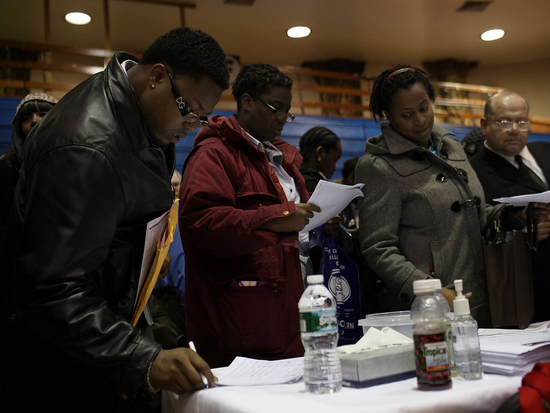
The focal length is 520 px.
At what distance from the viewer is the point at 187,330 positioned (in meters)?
1.69

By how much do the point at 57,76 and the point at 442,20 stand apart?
633 cm

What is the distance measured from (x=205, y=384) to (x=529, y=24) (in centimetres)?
964

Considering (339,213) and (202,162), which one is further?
(339,213)

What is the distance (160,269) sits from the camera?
1254 mm

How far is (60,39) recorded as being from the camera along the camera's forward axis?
830cm

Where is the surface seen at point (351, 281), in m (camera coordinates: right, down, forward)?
(0.31, 0.30, 2.11)

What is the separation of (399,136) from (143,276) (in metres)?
1.27

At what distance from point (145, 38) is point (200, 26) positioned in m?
1.09

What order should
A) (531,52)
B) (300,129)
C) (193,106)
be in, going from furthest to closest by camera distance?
(531,52)
(300,129)
(193,106)

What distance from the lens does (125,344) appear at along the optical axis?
1010 mm

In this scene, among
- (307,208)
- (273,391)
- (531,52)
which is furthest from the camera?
(531,52)

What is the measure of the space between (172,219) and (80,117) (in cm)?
32

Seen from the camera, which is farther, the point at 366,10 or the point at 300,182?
the point at 366,10

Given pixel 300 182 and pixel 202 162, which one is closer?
pixel 202 162

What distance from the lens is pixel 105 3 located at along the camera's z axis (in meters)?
7.20

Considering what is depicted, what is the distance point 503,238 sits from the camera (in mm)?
1885

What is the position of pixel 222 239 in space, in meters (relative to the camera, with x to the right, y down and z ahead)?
(-0.15, 0.09, 1.49)

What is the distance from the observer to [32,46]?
22.2ft

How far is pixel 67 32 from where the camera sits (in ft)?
26.5

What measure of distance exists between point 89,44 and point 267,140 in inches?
299

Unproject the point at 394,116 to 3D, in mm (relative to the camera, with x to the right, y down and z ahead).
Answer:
(489, -367, 2122)

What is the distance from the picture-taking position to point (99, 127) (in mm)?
1080
